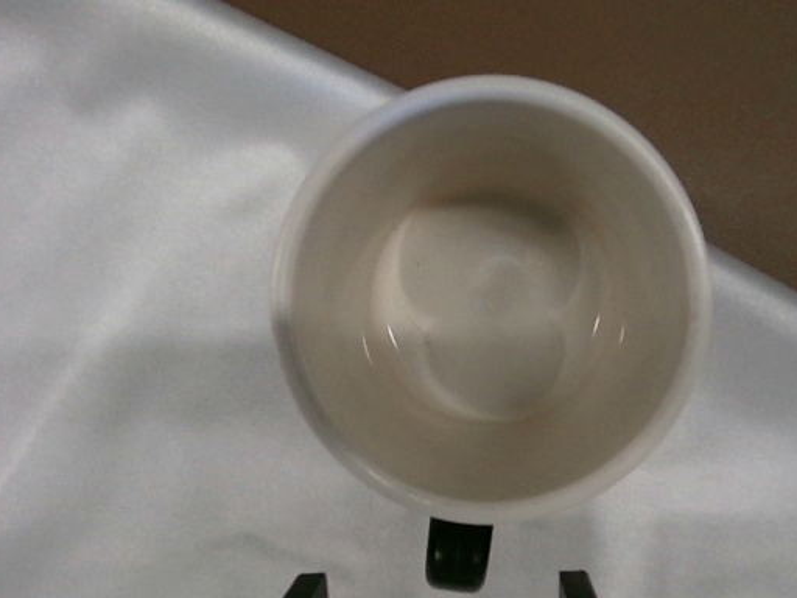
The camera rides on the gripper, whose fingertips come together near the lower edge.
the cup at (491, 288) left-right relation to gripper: Right
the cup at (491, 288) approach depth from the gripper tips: 0.06 m
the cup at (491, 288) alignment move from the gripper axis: 0.01 m right, 0.08 m up
